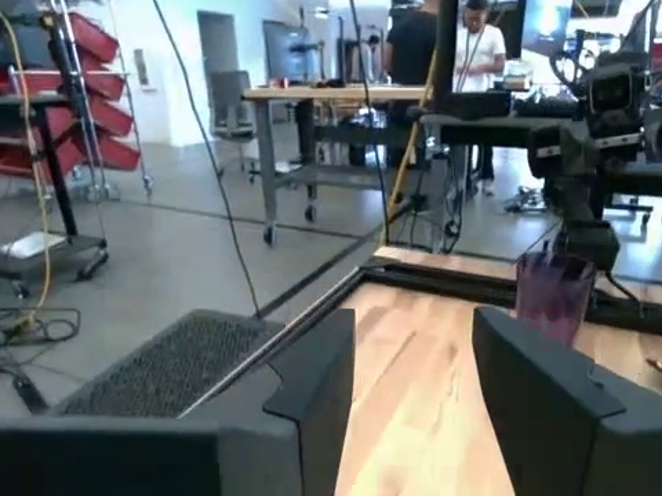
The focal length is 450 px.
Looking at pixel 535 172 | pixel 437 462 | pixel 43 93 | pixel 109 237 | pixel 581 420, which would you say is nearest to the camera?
pixel 581 420

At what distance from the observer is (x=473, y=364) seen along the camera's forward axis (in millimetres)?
588

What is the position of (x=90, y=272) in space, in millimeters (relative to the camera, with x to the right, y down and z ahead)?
(-1430, 146, 2822)

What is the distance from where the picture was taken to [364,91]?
8.195 ft

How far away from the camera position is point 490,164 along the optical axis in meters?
4.282

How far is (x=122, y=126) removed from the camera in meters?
4.243

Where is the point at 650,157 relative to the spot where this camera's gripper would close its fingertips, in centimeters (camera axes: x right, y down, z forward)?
(32.7, -11.9, 34.5)

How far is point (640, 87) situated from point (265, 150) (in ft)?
9.535

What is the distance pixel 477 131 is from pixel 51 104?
2598 mm

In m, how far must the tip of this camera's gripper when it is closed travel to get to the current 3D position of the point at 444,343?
0.564

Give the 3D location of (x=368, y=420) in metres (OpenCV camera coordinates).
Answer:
(0.044, 0.197, 0.505)

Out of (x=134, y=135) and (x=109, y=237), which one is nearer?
(x=109, y=237)

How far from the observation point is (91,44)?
4029 millimetres

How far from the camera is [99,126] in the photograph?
411.2cm

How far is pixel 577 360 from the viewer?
0.072 meters

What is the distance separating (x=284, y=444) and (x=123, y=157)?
4808mm

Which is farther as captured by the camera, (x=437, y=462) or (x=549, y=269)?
(x=549, y=269)

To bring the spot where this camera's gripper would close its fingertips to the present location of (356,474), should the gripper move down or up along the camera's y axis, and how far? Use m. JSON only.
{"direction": "down", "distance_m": 0.204}

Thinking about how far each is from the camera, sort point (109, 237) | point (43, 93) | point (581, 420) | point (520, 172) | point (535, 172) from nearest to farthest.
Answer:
point (581, 420) < point (535, 172) < point (43, 93) < point (109, 237) < point (520, 172)

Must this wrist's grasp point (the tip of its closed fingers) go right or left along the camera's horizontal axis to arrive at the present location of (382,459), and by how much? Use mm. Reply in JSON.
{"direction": "right", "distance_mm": 32}

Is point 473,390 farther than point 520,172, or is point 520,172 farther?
point 520,172

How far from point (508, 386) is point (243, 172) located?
17.562 feet

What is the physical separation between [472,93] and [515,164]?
419.9 centimetres

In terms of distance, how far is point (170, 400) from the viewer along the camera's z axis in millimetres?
792

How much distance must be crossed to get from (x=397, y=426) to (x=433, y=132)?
2.518ft

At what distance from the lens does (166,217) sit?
3.902m

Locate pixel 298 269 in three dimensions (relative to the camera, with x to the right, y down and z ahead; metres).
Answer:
(-0.191, 0.132, 2.793)
